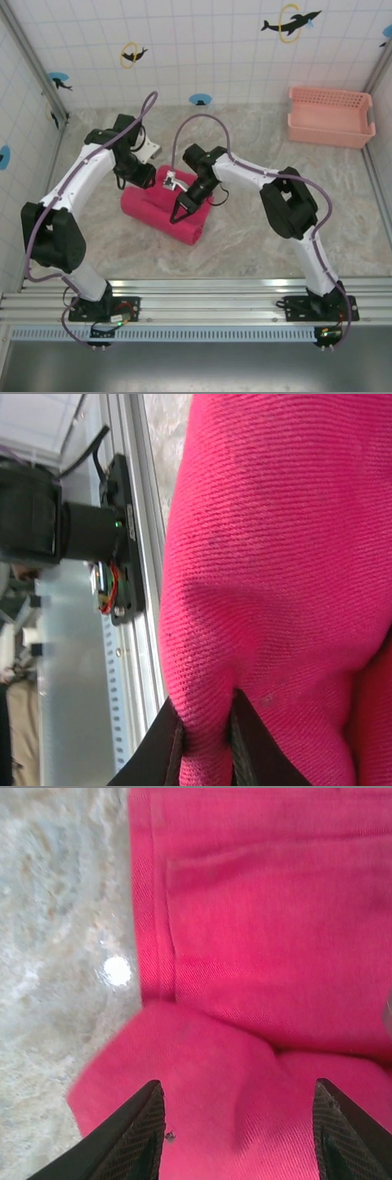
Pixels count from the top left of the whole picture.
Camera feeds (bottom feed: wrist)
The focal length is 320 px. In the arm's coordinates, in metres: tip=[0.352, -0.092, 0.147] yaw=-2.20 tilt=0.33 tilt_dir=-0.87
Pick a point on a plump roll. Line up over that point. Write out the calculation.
Plump roll: at (242, 1082)
Spot straight below the gripper: (223, 1009)
Offset right in the picture ≈ 0.008 m
Offset up in the picture ≈ -0.029 m
Picture right, in the arm's axes = (cos(yaw), sin(yaw)) = (cos(-2.20), sin(-2.20)) = (-0.589, -0.808)
Picture up, in the arm's axes = (-sin(yaw), cos(yaw)) = (0.808, -0.589)
Move = offset right × picture right + offset up × picture up = 0.008 × (-0.589, -0.808) + (-0.029) × (0.808, -0.589) = (-0.028, 0.011) m
New position = tip + move = (0.352, -0.092) + (-0.028, 0.011) = (0.324, -0.081) m
Distance to move = √((-0.028)² + 0.011²) = 0.030 m
Lined up before the move (within 0.02 m)? 0.030 ≥ 0.02, so no
